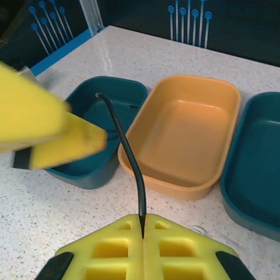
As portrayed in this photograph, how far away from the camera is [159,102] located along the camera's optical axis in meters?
0.477

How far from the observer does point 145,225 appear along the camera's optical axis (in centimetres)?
7.9

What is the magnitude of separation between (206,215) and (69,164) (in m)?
0.266

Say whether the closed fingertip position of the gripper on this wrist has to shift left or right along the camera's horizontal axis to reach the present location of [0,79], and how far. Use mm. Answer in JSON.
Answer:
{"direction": "left", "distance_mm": 47}

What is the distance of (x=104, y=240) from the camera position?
0.230 feet

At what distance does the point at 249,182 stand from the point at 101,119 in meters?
0.322

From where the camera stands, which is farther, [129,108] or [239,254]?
[129,108]

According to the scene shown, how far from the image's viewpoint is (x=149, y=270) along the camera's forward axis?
5.4cm

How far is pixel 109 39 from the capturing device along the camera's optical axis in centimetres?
73.9

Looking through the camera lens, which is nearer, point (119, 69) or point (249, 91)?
point (249, 91)

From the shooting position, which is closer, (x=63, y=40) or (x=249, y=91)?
(x=249, y=91)

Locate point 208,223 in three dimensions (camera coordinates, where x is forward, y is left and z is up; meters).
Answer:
(0.341, -0.103, -0.126)

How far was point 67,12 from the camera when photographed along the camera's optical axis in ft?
2.450

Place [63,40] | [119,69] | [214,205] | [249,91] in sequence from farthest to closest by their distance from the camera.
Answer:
[63,40], [119,69], [249,91], [214,205]

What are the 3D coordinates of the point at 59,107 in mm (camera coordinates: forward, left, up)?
(88, 31, 13)

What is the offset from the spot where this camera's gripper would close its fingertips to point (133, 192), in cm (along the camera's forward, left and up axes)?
(29.9, 1.3, -5.5)

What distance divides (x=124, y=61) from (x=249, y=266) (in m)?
0.555

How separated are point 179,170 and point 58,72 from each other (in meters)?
0.479

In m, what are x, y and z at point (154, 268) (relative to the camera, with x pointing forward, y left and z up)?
(0.055, -0.004, -0.031)

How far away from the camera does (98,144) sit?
0.580ft

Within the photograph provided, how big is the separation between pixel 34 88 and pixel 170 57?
1.944 feet

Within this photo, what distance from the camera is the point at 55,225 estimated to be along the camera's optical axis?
37.6 centimetres

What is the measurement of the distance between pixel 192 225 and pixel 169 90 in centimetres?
27.1

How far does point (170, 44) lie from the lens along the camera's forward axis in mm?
666

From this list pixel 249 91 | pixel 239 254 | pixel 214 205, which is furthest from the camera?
pixel 249 91

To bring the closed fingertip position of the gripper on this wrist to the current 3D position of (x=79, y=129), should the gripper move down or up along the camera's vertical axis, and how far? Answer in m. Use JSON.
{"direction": "up", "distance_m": 0.043}

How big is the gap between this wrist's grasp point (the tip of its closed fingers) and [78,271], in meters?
0.041
